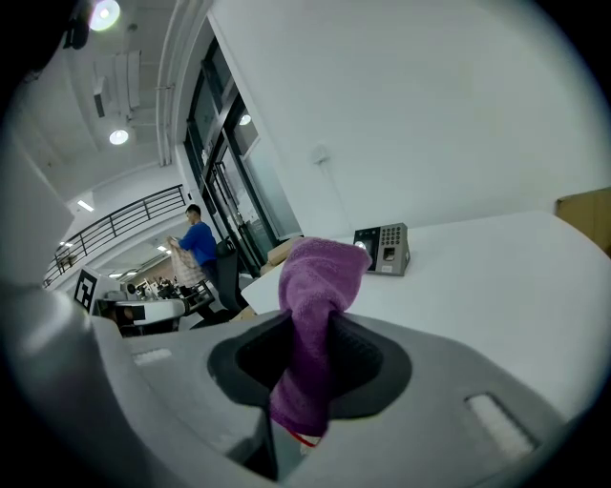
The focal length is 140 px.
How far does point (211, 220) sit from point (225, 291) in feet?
10.84

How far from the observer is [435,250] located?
324mm

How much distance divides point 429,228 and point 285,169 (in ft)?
2.98

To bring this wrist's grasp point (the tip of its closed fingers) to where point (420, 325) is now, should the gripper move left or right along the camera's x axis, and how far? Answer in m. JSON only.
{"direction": "right", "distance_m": 0.186}

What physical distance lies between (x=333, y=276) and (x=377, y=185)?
0.69m

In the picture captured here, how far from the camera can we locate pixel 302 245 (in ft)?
0.38

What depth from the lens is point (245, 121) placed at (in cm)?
146.9

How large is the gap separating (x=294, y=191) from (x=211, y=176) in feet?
8.93

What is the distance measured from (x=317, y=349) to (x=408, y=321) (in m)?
0.20

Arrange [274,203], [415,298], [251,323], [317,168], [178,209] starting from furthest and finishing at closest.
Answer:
1. [178,209]
2. [274,203]
3. [317,168]
4. [415,298]
5. [251,323]

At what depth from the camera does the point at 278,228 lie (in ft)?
6.34

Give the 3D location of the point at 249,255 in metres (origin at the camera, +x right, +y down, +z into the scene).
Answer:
(-1.208, 0.290, 2.871)

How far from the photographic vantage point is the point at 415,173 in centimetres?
50.1

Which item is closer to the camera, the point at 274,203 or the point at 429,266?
the point at 429,266

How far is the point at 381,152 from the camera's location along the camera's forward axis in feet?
1.81

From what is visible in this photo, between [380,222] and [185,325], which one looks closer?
[380,222]

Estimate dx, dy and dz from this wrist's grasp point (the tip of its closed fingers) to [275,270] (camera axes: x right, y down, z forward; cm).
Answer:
(-17.9, 11.0, 70.5)

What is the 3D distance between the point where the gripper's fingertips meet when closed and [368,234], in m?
0.35

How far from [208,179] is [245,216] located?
63.79 inches

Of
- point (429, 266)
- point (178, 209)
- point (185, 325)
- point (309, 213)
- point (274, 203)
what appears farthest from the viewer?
point (178, 209)

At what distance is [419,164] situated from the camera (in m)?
0.47

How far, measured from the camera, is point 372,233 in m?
0.39

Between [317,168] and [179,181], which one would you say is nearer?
[317,168]

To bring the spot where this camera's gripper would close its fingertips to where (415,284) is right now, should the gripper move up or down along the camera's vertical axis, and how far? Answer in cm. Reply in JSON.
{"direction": "down", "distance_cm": 3.8}

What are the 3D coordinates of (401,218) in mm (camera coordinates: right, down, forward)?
(450, -112, 621)

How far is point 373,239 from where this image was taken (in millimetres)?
379

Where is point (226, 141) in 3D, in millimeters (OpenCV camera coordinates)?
(-1170, -1453, 1676)
